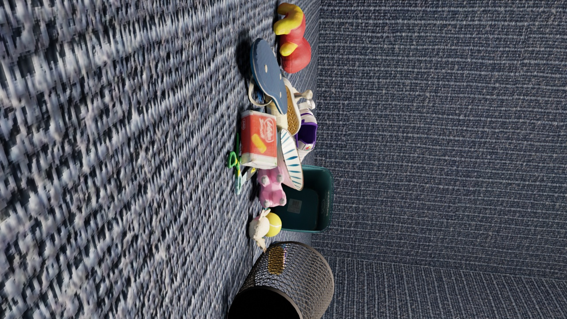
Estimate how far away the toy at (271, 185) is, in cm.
103.7
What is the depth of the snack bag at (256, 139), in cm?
84.2
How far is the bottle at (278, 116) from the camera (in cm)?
113.0
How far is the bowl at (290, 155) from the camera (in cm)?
111.3
